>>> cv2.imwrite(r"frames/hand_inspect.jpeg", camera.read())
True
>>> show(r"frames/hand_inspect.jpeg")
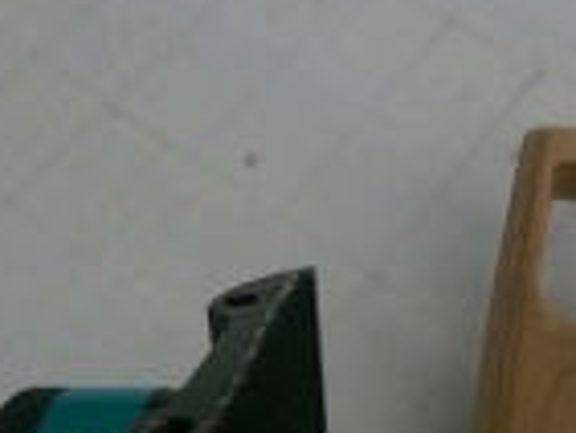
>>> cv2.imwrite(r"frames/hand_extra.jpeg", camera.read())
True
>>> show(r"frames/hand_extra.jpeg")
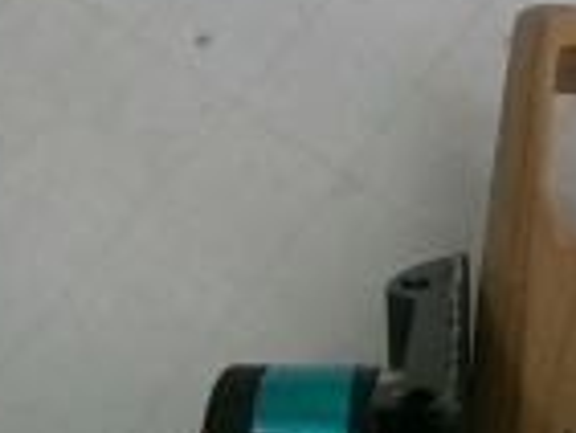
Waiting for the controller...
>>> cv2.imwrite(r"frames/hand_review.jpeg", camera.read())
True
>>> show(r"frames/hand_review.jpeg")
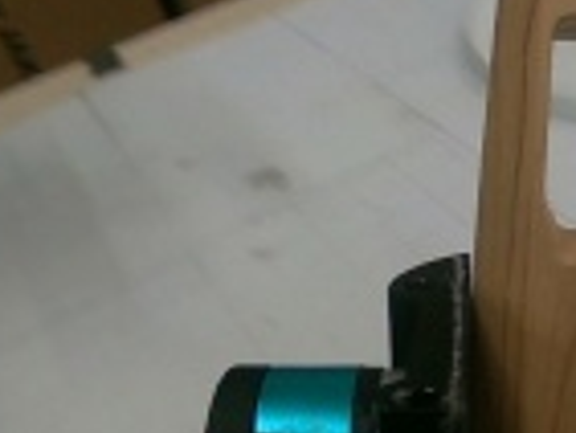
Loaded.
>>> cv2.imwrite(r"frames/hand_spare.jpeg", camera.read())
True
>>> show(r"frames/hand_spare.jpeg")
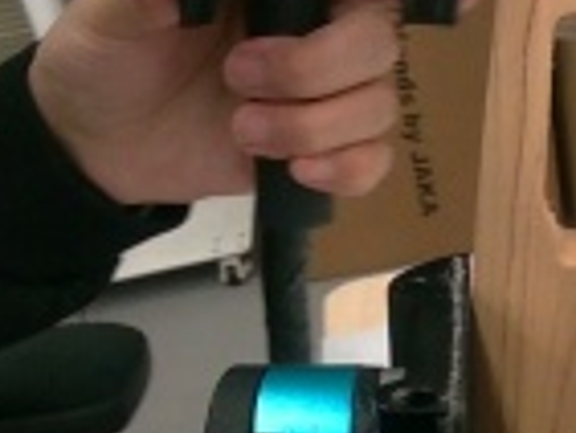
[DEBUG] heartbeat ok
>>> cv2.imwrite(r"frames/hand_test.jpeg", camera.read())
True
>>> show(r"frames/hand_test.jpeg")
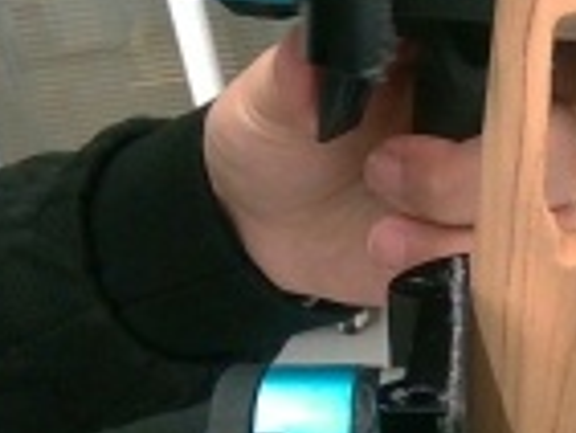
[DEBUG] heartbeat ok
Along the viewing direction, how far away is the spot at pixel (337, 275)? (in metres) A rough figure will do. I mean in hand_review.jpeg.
Roughly 0.35m.
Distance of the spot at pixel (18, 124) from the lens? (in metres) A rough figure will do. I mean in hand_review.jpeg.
I'd estimate 0.55m.
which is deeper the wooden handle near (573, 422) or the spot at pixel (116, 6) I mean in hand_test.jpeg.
The spot at pixel (116, 6) is the farther one.
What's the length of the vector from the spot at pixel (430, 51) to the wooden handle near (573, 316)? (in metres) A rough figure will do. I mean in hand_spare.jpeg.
1.82m or so.
